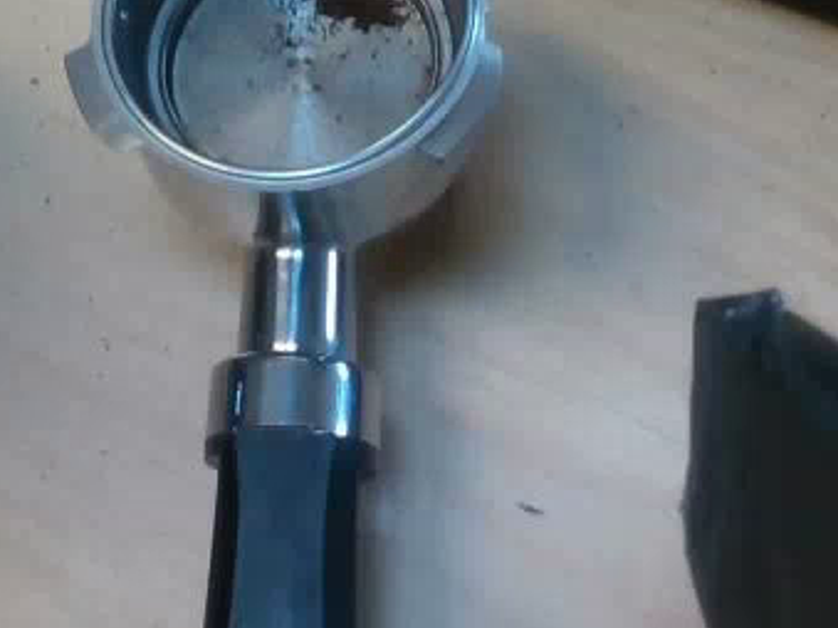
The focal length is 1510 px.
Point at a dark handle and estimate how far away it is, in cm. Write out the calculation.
Position in the image: (283, 574)
Opposite edges: (214, 545), (354, 552)
Apparent size = sqrt((354 - 214)**2 + (552 - 545)**2) = 140 px
True size ~ 2.0 cm
Depth = focal length * true size / apparent size = 1510 * 2.0 / 140 = 21.6 cm
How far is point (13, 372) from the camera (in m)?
0.270
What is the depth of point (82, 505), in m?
0.256
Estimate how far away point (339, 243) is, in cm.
23.6
